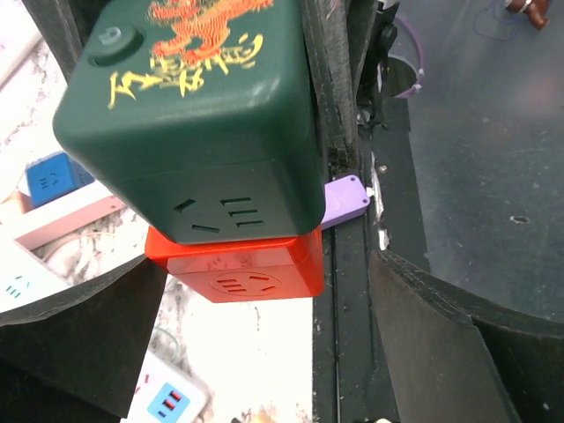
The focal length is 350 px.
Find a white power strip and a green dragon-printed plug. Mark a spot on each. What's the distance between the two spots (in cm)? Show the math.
White power strip: pixel (167, 397), depth ≈ 36.1 cm
Green dragon-printed plug: pixel (185, 110), depth ≈ 6.6 cm
Offset in the image plane ≈ 23.6 cm
Depth offset = 36.1 - 6.6 = 29.5 cm
Total distance = √(offset in the image plane² + depth offset²) = √(23.6² + 29.5²) = 37.8 cm
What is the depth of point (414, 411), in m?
0.10
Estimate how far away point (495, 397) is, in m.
0.07
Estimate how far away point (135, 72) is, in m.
0.07
